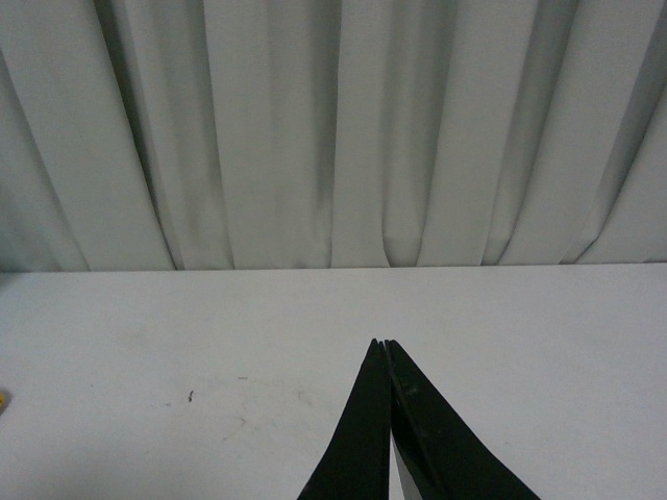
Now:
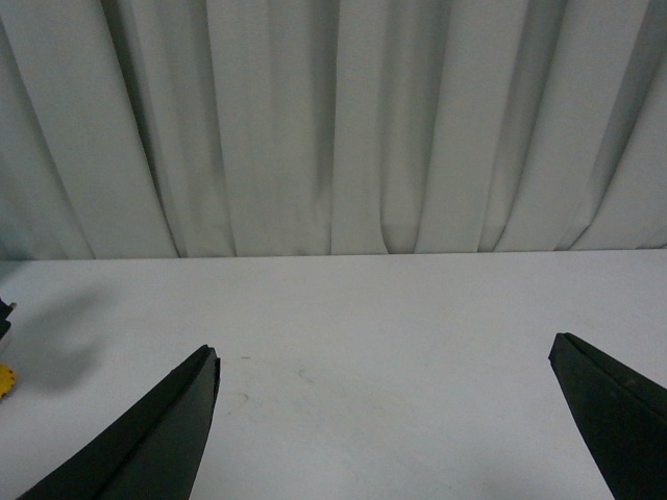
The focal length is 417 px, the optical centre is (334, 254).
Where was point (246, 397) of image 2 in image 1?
[242, 420]
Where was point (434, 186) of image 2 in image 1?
[437, 199]
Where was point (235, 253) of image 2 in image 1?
[232, 266]
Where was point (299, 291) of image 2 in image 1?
[298, 305]
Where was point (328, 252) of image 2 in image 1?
[329, 265]
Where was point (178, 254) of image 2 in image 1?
[175, 266]
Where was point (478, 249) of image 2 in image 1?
[482, 262]
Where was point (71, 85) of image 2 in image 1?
[64, 95]
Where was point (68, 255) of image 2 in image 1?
[62, 267]
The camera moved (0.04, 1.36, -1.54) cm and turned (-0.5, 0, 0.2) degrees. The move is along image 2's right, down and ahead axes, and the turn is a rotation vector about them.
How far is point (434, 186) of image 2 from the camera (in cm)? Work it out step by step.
Same point in image 1: (437, 199)
Lens distortion: small
Without the rotation = (437, 199) rotated by (0.5, 0, -0.2) degrees = (437, 195)
Shift in y = 195 - 186 = 9 px, too small to triangulate
Estimated depth ~ 56.0 cm
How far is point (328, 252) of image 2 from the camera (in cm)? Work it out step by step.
Same point in image 1: (329, 265)
Lens distortion: small
Without the rotation = (329, 265) rotated by (0.5, 0, -0.2) degrees = (329, 261)
Shift in y = 261 - 252 = 9 px, too small to triangulate
Estimated depth ~ 64.2 cm
